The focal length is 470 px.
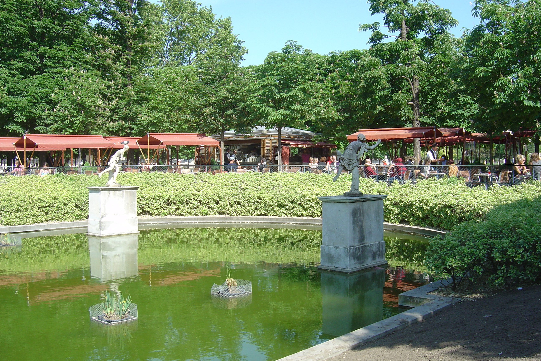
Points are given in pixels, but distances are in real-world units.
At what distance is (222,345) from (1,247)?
31.0ft

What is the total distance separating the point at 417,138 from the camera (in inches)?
984

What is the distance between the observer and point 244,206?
18422mm

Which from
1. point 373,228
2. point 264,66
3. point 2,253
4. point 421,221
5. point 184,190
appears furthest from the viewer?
point 264,66

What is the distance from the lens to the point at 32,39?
32781 millimetres

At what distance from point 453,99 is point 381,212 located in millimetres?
17406

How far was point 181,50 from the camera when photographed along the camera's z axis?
5659 centimetres

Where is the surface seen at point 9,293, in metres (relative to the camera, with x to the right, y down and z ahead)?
(-4.78, 2.07, 8.68)

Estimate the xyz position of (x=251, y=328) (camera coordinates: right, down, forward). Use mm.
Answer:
(-279, 2130, 6832)

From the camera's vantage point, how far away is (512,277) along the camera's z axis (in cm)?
686

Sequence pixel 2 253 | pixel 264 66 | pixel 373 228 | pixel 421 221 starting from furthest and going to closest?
1. pixel 264 66
2. pixel 421 221
3. pixel 2 253
4. pixel 373 228

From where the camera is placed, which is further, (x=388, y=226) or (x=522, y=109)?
(x=522, y=109)

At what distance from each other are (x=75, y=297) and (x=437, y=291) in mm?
6182

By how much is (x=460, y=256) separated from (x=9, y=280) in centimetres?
852

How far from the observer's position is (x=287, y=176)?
19078 millimetres

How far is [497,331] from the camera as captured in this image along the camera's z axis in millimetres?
5246

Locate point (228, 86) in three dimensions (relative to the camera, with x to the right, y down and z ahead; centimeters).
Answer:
(-286, -639, 3225)

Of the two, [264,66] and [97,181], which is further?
[264,66]

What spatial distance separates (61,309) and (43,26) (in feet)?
96.4

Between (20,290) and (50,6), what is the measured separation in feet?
92.8

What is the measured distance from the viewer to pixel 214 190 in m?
18.6

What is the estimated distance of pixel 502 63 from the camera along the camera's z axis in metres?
18.7

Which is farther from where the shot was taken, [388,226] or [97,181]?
[97,181]
